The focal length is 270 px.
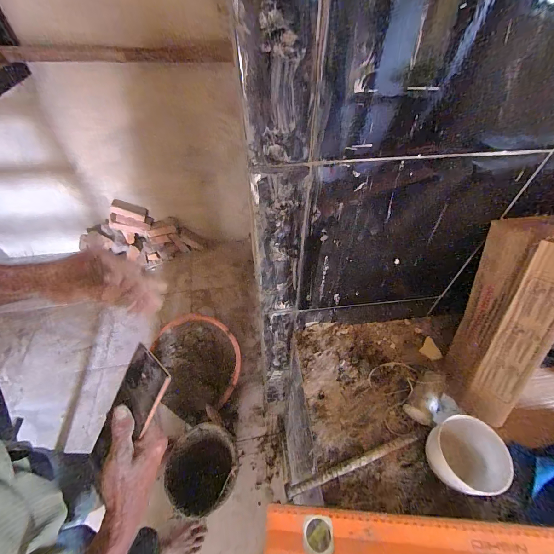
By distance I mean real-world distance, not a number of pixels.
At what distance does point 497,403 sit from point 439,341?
0.185 metres

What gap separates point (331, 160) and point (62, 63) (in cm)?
128.9

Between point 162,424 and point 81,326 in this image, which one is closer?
point 162,424

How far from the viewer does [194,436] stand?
3.298 ft

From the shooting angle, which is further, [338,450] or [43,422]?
[43,422]

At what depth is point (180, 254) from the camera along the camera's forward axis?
171.0 cm

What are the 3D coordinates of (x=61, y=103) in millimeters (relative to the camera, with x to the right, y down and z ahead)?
(-903, -728, 1141)

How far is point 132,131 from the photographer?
1.277m

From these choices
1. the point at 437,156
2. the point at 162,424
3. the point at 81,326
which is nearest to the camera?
the point at 437,156

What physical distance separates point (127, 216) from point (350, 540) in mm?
1680

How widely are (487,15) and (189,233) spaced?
5.306 feet

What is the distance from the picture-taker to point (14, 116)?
1155 millimetres

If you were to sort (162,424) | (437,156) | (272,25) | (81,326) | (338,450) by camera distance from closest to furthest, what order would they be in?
(272,25) < (437,156) < (338,450) < (162,424) < (81,326)

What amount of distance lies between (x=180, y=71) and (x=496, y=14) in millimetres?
1175

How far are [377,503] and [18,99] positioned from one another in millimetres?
1749

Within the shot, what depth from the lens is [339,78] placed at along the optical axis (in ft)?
0.810

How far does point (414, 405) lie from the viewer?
1.516 feet

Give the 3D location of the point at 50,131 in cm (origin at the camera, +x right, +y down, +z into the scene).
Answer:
(-102.5, -65.7, 122.8)

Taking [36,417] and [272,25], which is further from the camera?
[36,417]

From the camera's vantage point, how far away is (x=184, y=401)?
119.1 cm

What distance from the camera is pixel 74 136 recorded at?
49.63 inches

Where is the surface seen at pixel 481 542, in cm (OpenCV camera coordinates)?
(25.6, 33.2, 33.9)

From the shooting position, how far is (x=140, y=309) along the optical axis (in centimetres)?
152.6
